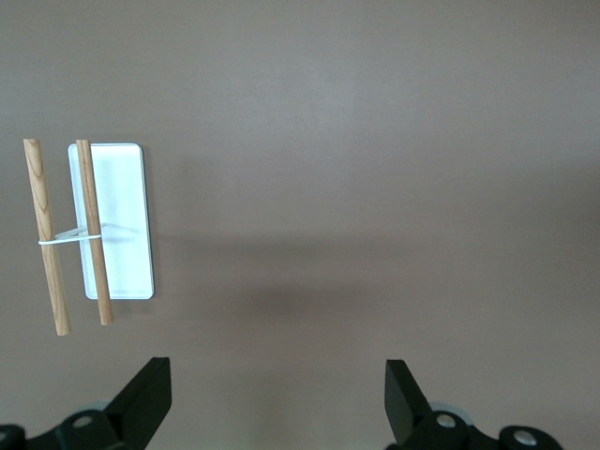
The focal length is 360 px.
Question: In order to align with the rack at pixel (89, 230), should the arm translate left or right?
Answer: left

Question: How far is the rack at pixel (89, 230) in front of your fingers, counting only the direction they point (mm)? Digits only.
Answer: 300

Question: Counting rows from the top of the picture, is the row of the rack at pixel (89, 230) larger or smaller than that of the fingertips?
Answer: smaller

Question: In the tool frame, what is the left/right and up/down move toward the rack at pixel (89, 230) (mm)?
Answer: 263 left / 35 up

